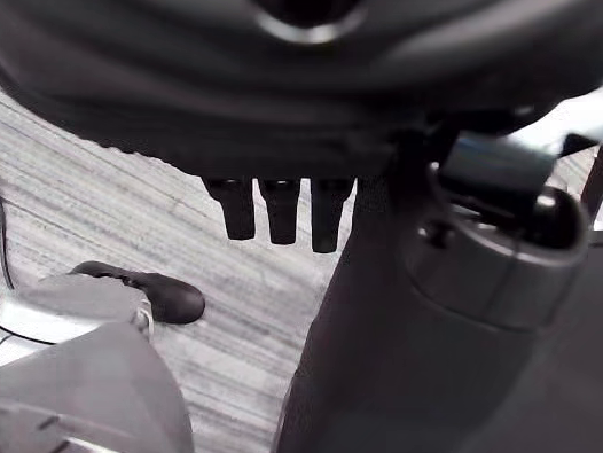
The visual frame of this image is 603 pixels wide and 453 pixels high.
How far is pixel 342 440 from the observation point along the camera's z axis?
86 millimetres

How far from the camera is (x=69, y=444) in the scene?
0.385 ft

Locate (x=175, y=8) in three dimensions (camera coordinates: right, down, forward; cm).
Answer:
(-1.5, -2.5, 4.3)

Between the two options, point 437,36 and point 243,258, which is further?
point 243,258

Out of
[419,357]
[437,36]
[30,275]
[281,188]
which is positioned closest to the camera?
[437,36]

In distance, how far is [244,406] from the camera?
2.107 feet

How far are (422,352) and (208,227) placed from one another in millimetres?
597

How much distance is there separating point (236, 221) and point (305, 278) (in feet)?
1.726

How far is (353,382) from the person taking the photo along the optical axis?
0.251 feet

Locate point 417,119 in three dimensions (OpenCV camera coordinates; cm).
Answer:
(1.8, -1.7, 5.5)

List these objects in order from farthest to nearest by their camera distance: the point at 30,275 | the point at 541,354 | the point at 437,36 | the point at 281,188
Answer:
the point at 30,275, the point at 541,354, the point at 281,188, the point at 437,36

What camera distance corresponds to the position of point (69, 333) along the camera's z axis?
25.0 centimetres

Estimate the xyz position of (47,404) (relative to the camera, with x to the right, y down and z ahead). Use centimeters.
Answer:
(-9.4, 6.6, 13.1)

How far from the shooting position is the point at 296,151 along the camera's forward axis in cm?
6.5

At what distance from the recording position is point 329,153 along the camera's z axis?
65 millimetres

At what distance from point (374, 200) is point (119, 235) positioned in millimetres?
609

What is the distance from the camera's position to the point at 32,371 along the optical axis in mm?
155

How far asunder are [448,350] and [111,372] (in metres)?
0.170

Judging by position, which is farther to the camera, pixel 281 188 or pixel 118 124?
pixel 281 188

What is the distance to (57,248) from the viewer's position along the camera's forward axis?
57.1 centimetres

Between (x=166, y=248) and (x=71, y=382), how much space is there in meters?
0.481

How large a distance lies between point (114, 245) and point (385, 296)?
2.029 feet

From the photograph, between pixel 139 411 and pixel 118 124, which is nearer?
pixel 118 124
